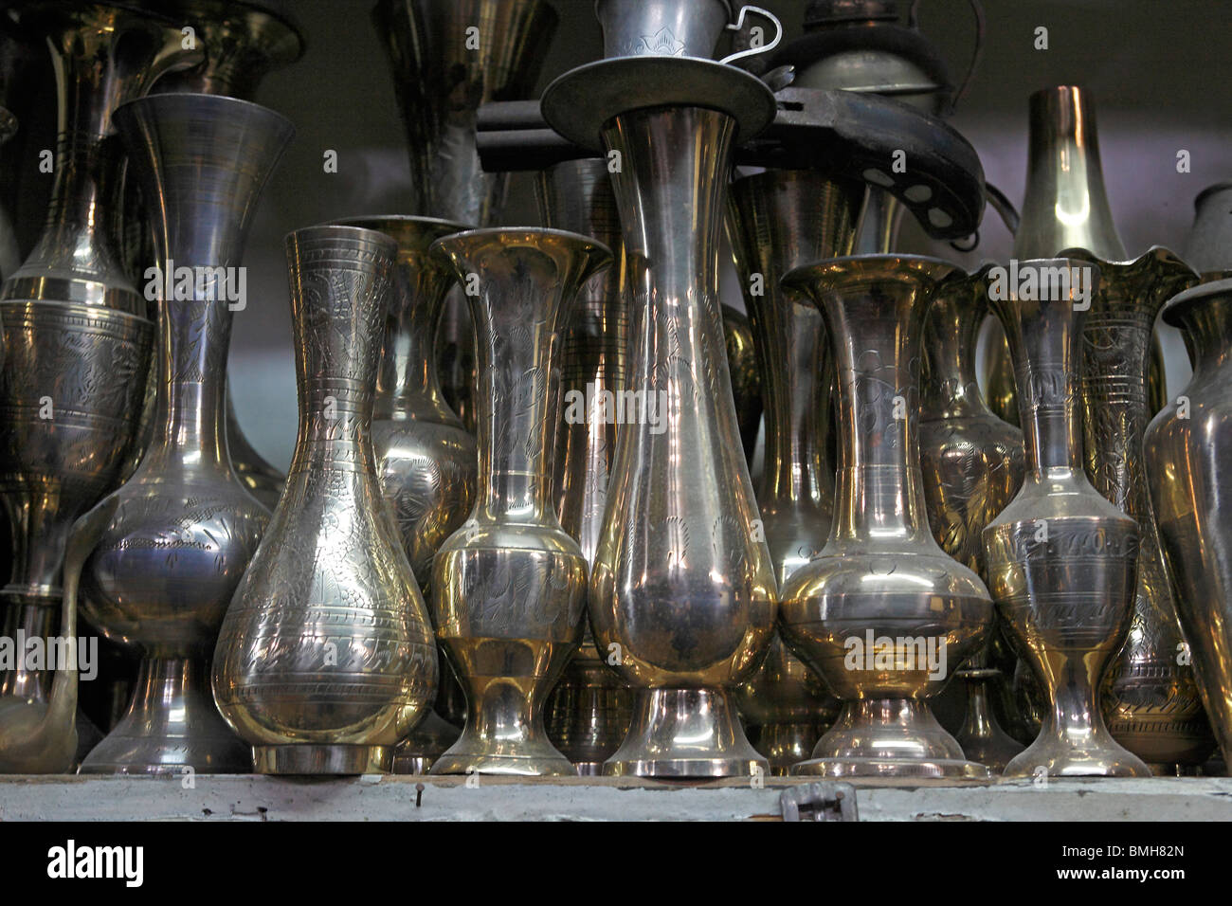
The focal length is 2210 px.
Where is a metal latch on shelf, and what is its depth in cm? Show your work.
Pixel: (820, 803)
Endpoints: (779, 803), (854, 802)
Size in the image = sqrt((854 - 779)**2 + (803 - 802)**2) = 75 px
True size ~ 2.6 cm
Depth = focal length * true size / size in the image = 2210 * 2.6 / 75 = 76.6 cm
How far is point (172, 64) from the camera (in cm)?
99.3
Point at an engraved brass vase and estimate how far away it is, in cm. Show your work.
Pixel: (189, 449)
Endpoints: (164, 770), (208, 99)
Size in the image = sqrt((208 - 164)**2 + (770 - 99)**2) = 672 px
True size ~ 26.7 cm
Depth = focal length * true size / size in the image = 2210 * 26.7 / 672 = 87.8 cm
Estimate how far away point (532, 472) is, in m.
0.86
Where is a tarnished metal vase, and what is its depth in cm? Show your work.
Pixel: (328, 545)
Endpoints: (320, 770), (343, 226)
Size in the image = sqrt((343 - 320)**2 + (770 - 226)**2) = 544 px
True size ~ 20.1 cm
Depth = focal length * true size / size in the image = 2210 * 20.1 / 544 = 81.7 cm
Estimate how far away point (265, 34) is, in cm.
101.9
